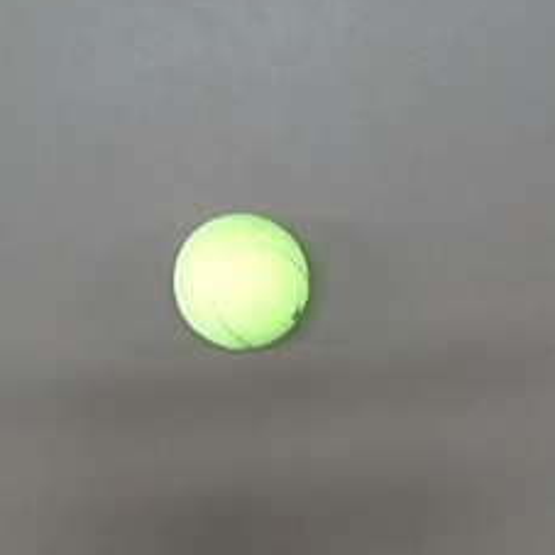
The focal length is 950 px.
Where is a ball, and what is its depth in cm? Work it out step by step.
Location: (240, 272)
Edge pixels: (174, 281), (309, 281)
Size in pixels = 309 - 174 = 135 px
Physical size ≈ 6.5 cm
Distance from the camera = focal length · physical size / size in pixels = 950 · 6.5 / 135 = 45.7 cm
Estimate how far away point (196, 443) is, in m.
0.52
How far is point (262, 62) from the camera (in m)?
0.47
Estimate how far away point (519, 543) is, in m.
0.53
